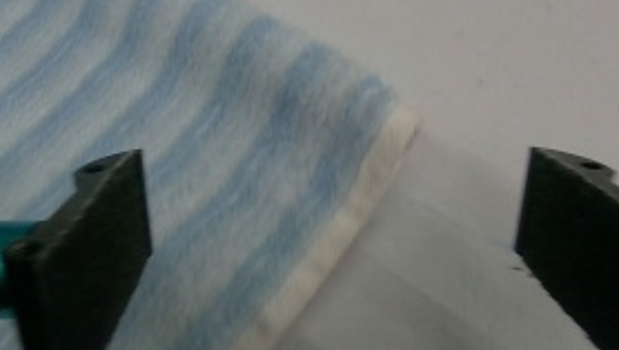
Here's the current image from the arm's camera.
Which one is more distant from the lens: the towel near (36, 59) or the spot at (470, 217)?
[1] the spot at (470, 217)
[2] the towel near (36, 59)
[2] the towel near (36, 59)
Which one's further back, the spot at (246, 5) or the spot at (437, 253)?
[1] the spot at (437, 253)
[2] the spot at (246, 5)
[2] the spot at (246, 5)
Report the depth value at the spot at (617, 30).
[1] 14.8 centimeters
[2] 8.5 centimeters
[1] 14.8 centimeters
What depth would a depth sensor at the camera report for the spot at (295, 103)?
[1] 13.9 centimeters
[2] 40.0 centimeters
[3] 23.6 centimeters
[1] 13.9 centimeters
What's the distance between the spot at (295, 103) and the towel near (36, 59)?
[1] 3.7 centimeters
[2] 13.8 centimeters
[3] 8.9 centimeters
[4] 5.8 centimeters
[3] 8.9 centimeters
the spot at (105, 134) further from lens than the spot at (332, 315)
[1] No
[2] Yes
[2] Yes
How far would I have to move to get from the spot at (246, 5) to the spot at (437, 253) in a straight line?
[1] 9.1 centimeters
[2] 3.3 centimeters
[3] 5.4 centimeters
[1] 9.1 centimeters
